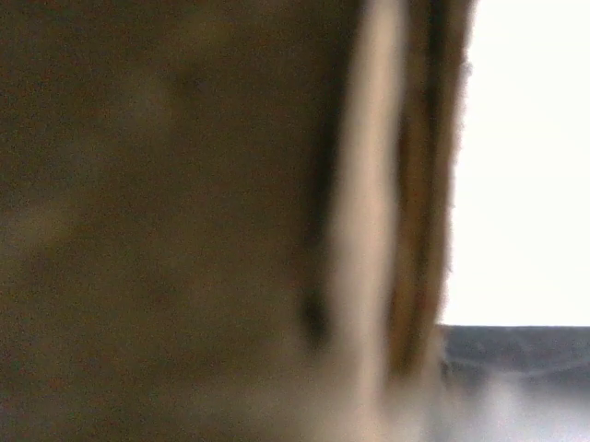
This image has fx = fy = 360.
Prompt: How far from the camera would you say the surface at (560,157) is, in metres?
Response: ~0.13 metres

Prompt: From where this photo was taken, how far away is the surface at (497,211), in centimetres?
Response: ~14 centimetres

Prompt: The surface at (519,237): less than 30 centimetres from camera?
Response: Yep

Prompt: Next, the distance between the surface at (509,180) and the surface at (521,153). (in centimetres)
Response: ~1 centimetre

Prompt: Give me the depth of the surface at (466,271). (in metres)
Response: ~0.16 metres

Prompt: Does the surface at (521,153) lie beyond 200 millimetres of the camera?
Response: Nope

